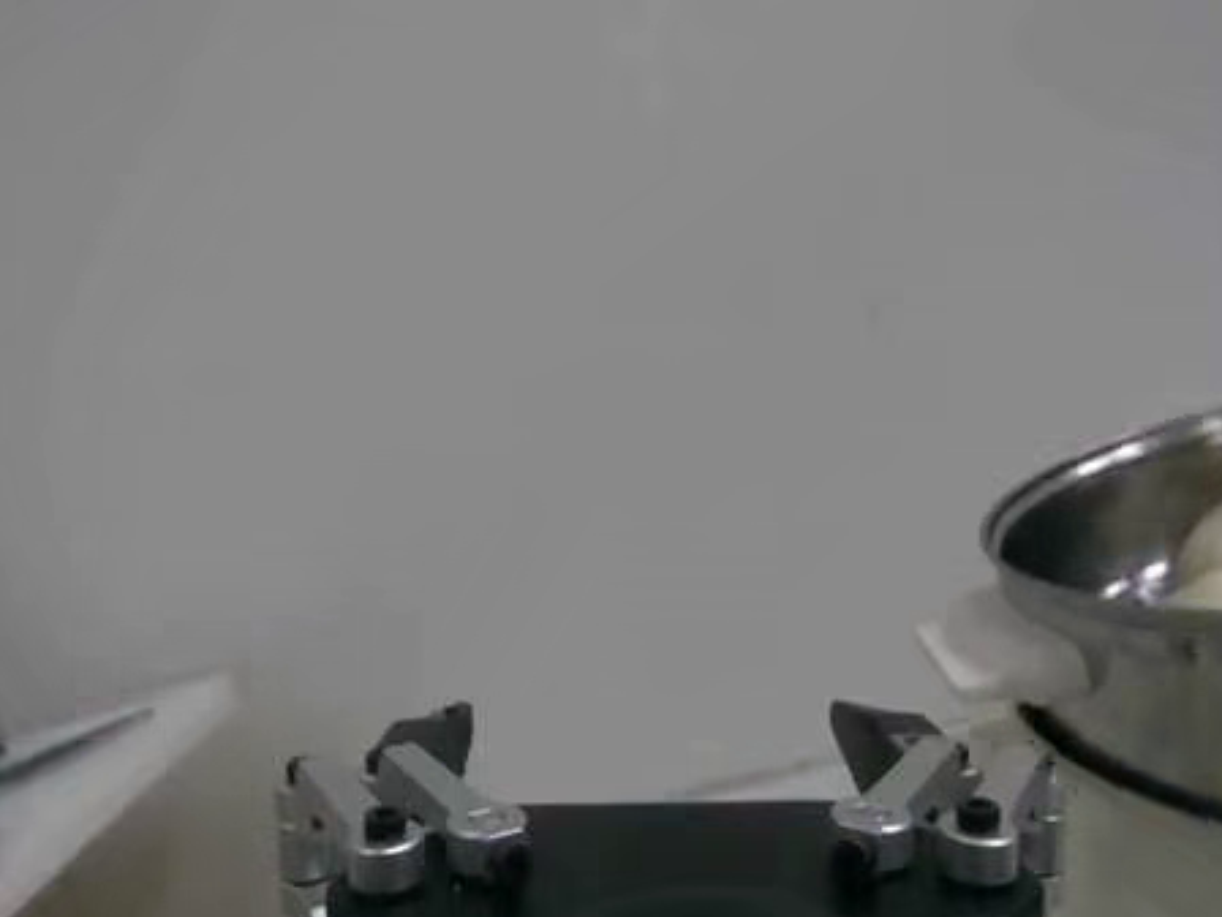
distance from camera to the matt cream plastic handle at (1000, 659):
34 cm
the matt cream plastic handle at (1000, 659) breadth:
4 cm
